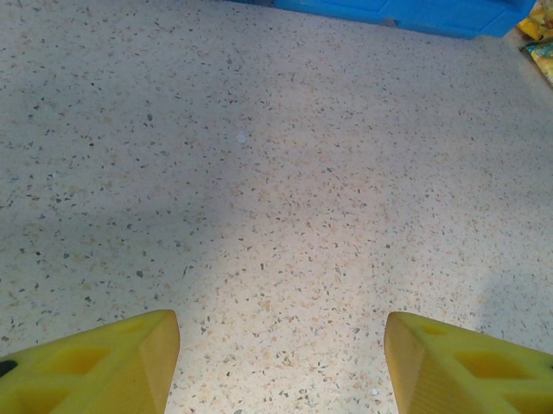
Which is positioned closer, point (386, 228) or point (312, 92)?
point (386, 228)

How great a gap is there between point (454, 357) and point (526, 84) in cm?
51.2

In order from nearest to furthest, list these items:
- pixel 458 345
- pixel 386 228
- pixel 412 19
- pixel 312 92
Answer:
1. pixel 458 345
2. pixel 386 228
3. pixel 312 92
4. pixel 412 19

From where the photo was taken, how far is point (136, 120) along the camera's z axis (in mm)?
222

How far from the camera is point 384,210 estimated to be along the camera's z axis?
27.0 centimetres

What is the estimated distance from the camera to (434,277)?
26.3 cm

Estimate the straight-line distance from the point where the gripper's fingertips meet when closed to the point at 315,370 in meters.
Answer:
0.131

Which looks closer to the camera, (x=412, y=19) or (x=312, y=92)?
(x=312, y=92)

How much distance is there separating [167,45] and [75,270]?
0.175 meters

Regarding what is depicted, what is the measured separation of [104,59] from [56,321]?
17.1 cm

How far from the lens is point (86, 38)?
230mm

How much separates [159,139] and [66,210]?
71mm

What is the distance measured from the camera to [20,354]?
0.066m

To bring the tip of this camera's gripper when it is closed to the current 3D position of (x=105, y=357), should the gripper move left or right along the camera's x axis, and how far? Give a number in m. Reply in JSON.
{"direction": "left", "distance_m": 0.035}

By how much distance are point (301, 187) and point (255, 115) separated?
0.067m

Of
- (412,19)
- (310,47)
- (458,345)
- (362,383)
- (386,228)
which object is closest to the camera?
(458,345)

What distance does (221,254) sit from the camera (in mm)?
209

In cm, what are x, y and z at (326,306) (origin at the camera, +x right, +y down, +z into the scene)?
(3.3, 6.6, 22.1)

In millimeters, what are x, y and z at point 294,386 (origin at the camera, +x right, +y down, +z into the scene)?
(10, 106, 195)

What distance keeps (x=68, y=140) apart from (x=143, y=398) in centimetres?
18.1

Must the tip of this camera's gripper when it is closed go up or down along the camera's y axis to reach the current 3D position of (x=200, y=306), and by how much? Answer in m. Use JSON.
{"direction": "down", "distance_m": 0.024}

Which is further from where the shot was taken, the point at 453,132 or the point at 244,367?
the point at 453,132

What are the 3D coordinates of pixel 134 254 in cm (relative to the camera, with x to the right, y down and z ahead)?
(-8.1, 2.7, 19.1)

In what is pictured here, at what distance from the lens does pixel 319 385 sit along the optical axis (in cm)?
20.1

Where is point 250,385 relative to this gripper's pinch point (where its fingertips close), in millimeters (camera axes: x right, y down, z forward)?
(-16, 66, 94)

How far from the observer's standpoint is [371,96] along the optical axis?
12.44 inches

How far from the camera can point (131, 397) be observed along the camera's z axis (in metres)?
0.067
